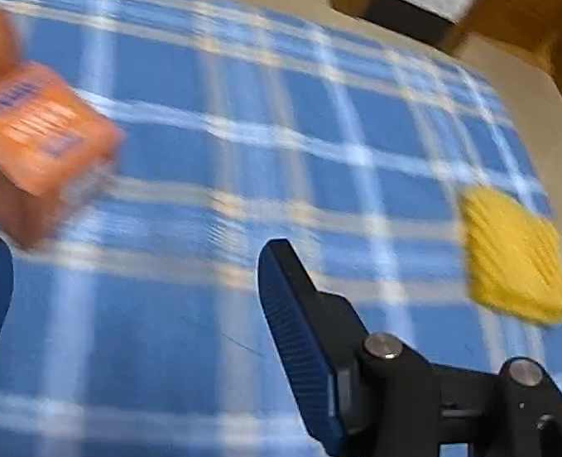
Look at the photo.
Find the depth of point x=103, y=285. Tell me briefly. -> It's roughly 189 mm from the lens.
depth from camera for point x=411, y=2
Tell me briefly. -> The depth is 1550 mm.
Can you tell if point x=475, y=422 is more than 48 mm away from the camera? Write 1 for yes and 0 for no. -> 1
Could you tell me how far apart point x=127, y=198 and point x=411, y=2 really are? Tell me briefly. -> 1602 mm or so.
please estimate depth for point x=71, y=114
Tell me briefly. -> Roughly 168 mm from the viewpoint.
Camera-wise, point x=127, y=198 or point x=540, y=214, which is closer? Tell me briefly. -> Point x=127, y=198 is closer to the camera.
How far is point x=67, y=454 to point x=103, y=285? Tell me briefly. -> Roughly 69 mm in a straight line.
